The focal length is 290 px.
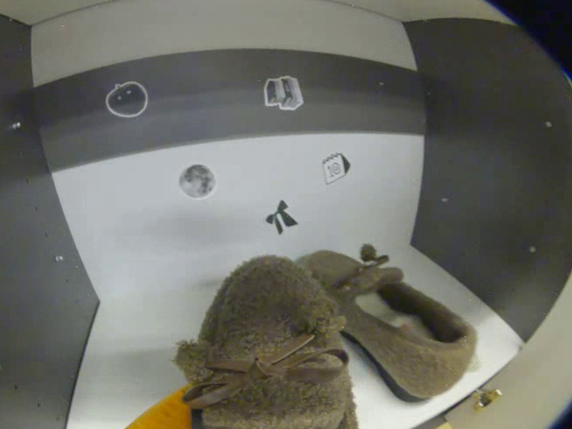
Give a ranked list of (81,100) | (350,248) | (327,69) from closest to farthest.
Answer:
(81,100), (327,69), (350,248)

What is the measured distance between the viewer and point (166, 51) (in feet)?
1.035

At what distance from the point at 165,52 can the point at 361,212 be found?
0.438 metres

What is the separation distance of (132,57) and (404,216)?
57.2 cm

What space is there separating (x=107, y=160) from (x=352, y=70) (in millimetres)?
425

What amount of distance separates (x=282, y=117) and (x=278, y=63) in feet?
0.328

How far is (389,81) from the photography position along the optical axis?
435mm

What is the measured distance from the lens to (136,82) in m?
0.317

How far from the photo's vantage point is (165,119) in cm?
35.2

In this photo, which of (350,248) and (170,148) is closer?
(170,148)

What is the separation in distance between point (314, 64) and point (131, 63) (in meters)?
0.273

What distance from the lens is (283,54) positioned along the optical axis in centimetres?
36.9

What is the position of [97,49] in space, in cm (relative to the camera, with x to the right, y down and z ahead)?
(-24.2, -29.6, 27.8)

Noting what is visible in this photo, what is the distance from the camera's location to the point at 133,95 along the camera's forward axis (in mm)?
323

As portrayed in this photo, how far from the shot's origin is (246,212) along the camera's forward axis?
1.449 feet

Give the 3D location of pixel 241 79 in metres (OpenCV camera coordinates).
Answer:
(-0.048, -0.225, 0.365)

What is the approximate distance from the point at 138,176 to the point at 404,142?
470mm

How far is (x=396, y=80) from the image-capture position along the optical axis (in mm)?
438

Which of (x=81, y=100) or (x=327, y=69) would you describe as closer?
(x=81, y=100)

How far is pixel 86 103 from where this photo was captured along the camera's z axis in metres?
0.298

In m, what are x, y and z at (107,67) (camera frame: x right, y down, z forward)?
(-0.228, -0.254, 0.292)

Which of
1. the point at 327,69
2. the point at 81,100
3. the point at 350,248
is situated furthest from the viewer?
the point at 350,248

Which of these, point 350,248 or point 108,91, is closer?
point 108,91
